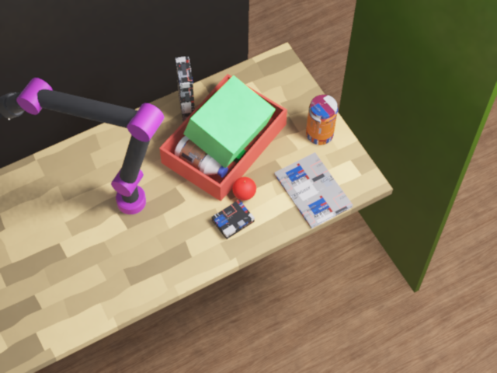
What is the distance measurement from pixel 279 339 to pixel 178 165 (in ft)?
3.39

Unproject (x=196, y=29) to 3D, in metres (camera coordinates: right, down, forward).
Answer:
(-0.158, -0.480, 3.027)

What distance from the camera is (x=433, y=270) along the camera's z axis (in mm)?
3539

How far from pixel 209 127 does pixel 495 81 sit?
720 mm

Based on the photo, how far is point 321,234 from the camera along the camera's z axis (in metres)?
3.60

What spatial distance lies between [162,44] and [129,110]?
2.756 feet

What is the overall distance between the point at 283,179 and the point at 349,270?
99.9 centimetres

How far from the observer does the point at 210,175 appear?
2640 mm

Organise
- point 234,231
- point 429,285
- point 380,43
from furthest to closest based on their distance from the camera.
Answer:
point 429,285, point 380,43, point 234,231

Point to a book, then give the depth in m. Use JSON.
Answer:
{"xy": [313, 189], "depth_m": 2.612}

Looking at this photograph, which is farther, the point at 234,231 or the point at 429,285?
the point at 429,285

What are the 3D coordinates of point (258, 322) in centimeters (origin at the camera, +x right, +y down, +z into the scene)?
(3.4, 47.1, 343.3)

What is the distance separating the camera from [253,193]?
257.6 cm

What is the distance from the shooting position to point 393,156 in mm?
3145

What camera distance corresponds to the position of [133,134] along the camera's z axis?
2204 mm

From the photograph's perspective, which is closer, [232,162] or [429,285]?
[232,162]

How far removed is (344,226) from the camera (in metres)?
3.62

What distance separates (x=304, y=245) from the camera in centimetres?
358.2
